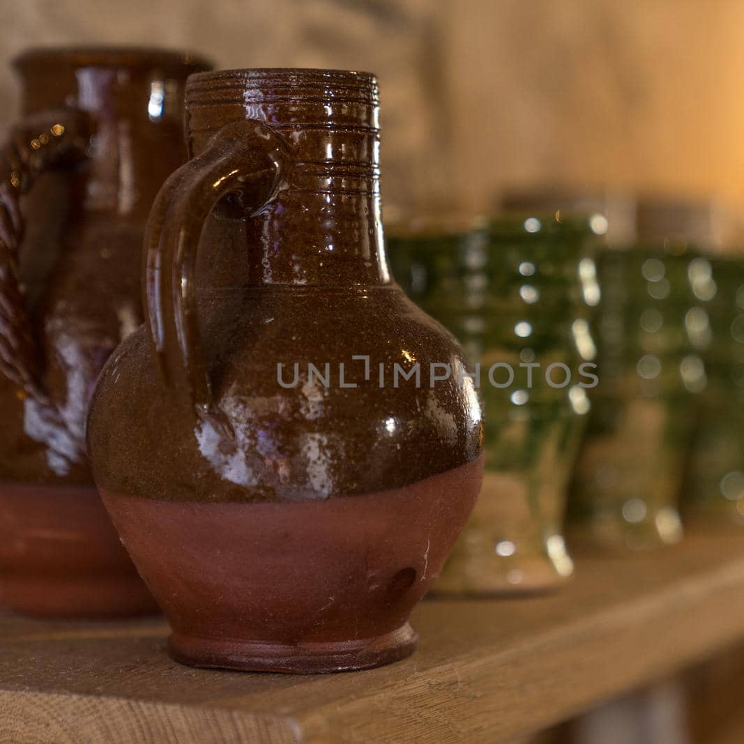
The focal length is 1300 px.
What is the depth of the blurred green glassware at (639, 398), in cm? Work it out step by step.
Edges: (662, 246), (622, 548)
Actual size ≈ 18.8 cm
Size in pixels = √((662 − 622)² + (548 − 246)²) = 305 px
Depth = focal length × actual size / size in pixels = 1300 × 18.8 / 305 = 80.1 cm
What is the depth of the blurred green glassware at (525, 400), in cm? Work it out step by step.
Edges: (494, 217), (494, 597)
Actual size ≈ 19.3 cm
Size in pixels = 597 − 217 = 380 px
Depth = focal length × actual size / size in pixels = 1300 × 19.3 / 380 = 66.0 cm
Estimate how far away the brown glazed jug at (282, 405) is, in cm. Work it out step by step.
Edges: (286, 67), (282, 671)
Actual size ≈ 21.8 cm
Size in pixels = √((286 − 282)² + (671 − 67)²) = 604 px
Depth = focal length × actual size / size in pixels = 1300 × 21.8 / 604 = 46.9 cm
